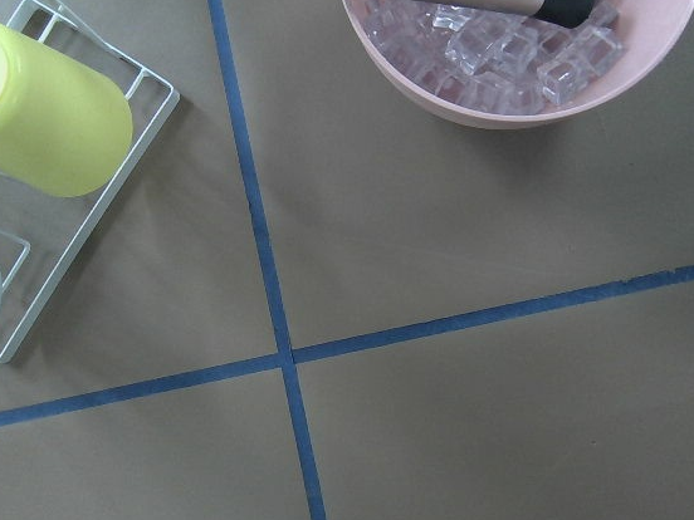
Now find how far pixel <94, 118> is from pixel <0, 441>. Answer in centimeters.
I'd say 24.6 cm.
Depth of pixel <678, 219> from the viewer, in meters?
0.396 m or so.
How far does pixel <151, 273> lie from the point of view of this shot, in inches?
Roughly 16.1 in.
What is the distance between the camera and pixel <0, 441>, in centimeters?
Estimated at 40.3 cm.
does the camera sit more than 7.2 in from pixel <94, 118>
Yes.
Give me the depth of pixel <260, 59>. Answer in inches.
Approximately 16.4 in.
